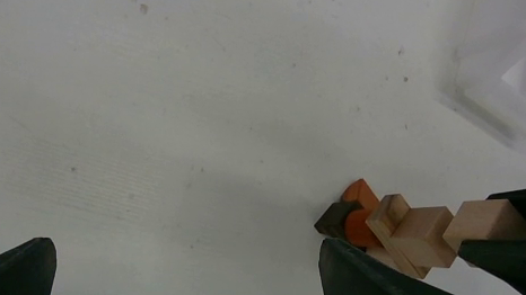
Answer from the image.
- If a vertical line through the gripper splits the frame and I delete the piece holding the tan cube at [482, 220], is it the right or left piece that gets deleted?
- right
- Were the wrist camera rolled upside down about its lens axis, would the tan cube at [482, 220] show up to the left or right of the small orange block at [359, 234]?
- left
